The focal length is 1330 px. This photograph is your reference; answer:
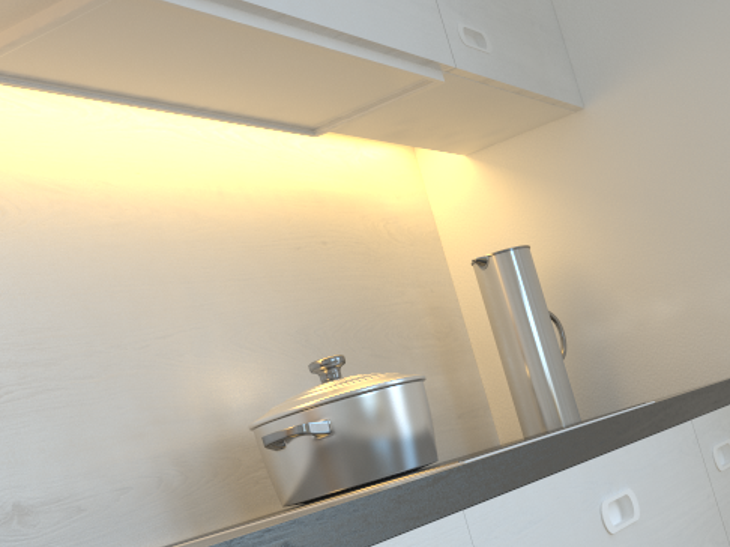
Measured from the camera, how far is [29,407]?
5.46 feet

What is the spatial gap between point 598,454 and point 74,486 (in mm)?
649

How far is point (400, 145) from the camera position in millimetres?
2798

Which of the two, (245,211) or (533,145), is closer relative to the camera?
(245,211)

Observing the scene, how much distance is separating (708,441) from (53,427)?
957mm

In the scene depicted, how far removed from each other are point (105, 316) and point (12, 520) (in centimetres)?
35

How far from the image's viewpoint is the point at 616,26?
262cm

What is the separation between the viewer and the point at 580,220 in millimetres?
2663

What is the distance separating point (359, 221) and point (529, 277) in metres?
0.34

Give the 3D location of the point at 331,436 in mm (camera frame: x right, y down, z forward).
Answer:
(-45, 222, 1818)

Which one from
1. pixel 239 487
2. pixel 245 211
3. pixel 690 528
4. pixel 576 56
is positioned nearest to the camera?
pixel 690 528

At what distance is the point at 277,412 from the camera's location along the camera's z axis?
1.85m

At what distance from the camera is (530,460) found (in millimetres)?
1415

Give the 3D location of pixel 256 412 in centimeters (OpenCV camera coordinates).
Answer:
(-17, 21, 206)

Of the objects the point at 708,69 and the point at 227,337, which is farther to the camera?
the point at 708,69

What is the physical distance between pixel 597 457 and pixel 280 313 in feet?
2.51

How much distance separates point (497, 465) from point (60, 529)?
0.59 meters

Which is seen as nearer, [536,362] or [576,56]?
[536,362]

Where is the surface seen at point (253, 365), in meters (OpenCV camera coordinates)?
(-0.17, 0.14, 2.09)

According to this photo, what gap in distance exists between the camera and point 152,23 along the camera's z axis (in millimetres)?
1594

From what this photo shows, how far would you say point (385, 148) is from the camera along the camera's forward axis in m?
2.73

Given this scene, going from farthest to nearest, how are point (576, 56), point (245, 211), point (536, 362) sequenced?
point (576, 56) > point (536, 362) > point (245, 211)

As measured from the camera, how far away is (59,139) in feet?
6.16
